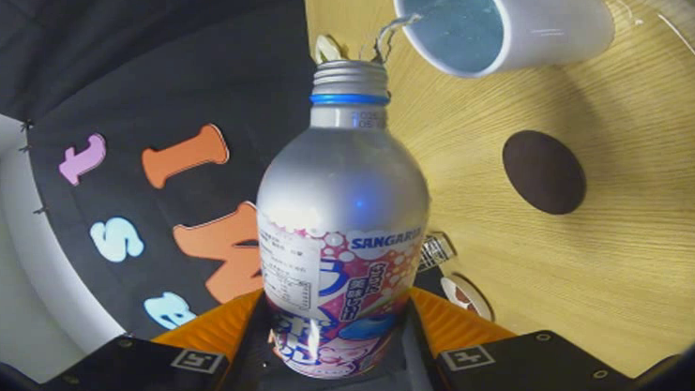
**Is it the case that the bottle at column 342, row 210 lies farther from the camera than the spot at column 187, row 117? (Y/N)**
N.

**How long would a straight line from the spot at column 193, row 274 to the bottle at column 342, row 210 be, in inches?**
About 32.0 inches apart.

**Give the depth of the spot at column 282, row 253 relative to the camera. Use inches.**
It's 4.0 inches away.

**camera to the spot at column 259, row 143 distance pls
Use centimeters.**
Somewhere near 74.1 centimeters.

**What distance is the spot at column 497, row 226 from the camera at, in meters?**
I'd estimate 0.303 meters.

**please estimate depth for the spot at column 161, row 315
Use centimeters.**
I'd estimate 74.4 centimeters.

